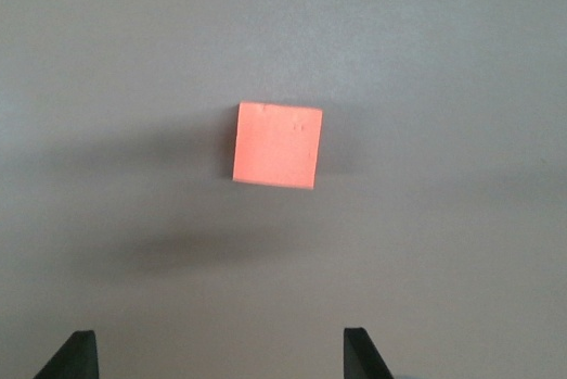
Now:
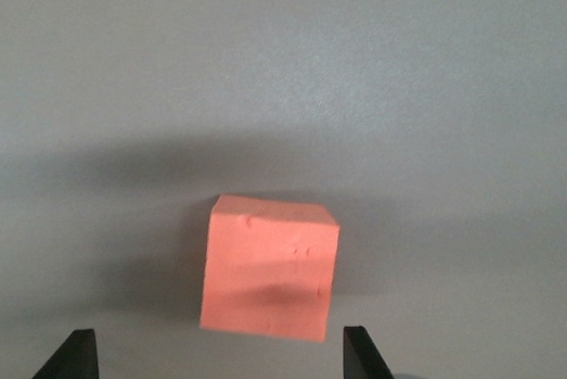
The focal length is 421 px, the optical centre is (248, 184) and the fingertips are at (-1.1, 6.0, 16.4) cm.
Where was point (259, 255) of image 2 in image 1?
[271, 129]
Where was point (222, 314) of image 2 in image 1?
[248, 168]
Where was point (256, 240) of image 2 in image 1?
[269, 119]
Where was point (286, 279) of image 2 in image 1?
[288, 146]
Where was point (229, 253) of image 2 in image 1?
[252, 128]
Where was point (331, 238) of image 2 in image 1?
[317, 118]
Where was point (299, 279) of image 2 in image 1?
[297, 146]
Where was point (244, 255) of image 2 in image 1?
[261, 130]
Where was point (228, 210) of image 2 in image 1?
[250, 102]
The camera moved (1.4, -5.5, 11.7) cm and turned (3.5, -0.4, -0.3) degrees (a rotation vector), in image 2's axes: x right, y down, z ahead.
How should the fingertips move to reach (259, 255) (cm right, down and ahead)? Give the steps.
In image 1: (271, 129)
Lens distortion: small
Corrected for the turn = (271, 129) rotated by (-3.5, 0.4, 0.3) degrees = (274, 155)
Disparity in y = 155 - 255 = -100 px
Pixels from centre = 155 - 184 = -29 px
Depth = (focal length * move down - pixels from centre * move ahead) / disparity = (421 * (-5.5) - (-29) * 11.7) / (-100) = (-2315.5 - (-339.3)) / (-100) = -1976.2 / (-100) = 19.8 cm
Right of the camera = (x - centre x) * depth / focal length = (259 - 248) * 19.8 / 421 = 0.5 cm
Down from the camera = (y - centre y) * depth / focal length = (255 - 184) * 19.8 / 421 = 3.3 cm
From the fingertips = (right, down, depth) - fingertips = (0.5, 3.3, 19.8) - (-1.1, 6.0, 16.4) = (1.6, -2.7, 3.4) cm
Is that point where the fingertips would close? no
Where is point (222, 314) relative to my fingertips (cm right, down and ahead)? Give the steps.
In image 1: (248, 168)
Lens distortion: small
Corrected for the turn = (248, 168) rotated by (-3.5, 0.4, 0.3) degrees = (251, 194)
Disparity in y = 194 - 314 = -120 px
Pixels from centre = 194 - 184 = 10 px
Depth = (focal length * move down - pixels from centre * move ahead) / disparity = (421 * (-5.5) - 10 * 11.7) / (-120) = (-2315.5 - 117) / (-120) = -2432.5 / (-120) = 20.3 cm
Right of the camera = (x - centre x) * depth / focal length = (222 - 248) * 20.3 / 421 = -1.3 cm
Down from the camera = (y - centre y) * depth / focal length = (314 - 184) * 20.3 / 421 = 6.3 cm
From the fingertips = (right, down, depth) - fingertips = (-1.3, 6.3, 20.3) - (-1.1, 6.0, 16.4) = (-0.2, 0.3, 3.9) cm
Is that point where the fingertips would close? no
